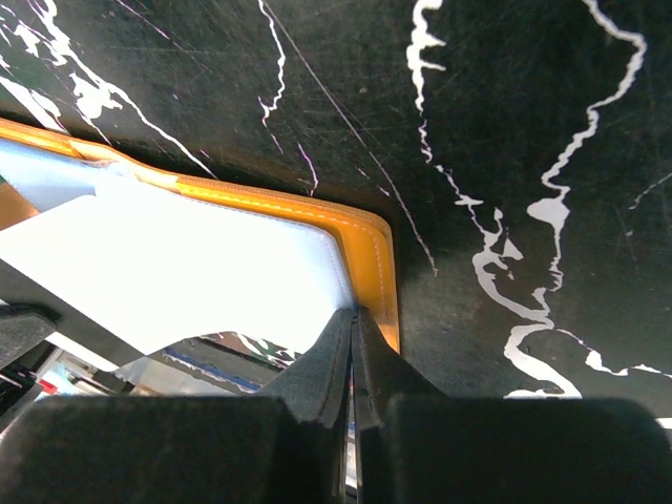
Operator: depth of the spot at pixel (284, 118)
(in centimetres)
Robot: 9.3 cm
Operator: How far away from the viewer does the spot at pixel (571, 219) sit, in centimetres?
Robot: 8.0 cm
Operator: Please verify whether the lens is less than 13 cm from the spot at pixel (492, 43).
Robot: Yes
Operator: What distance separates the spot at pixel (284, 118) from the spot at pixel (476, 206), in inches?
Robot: 1.7 in
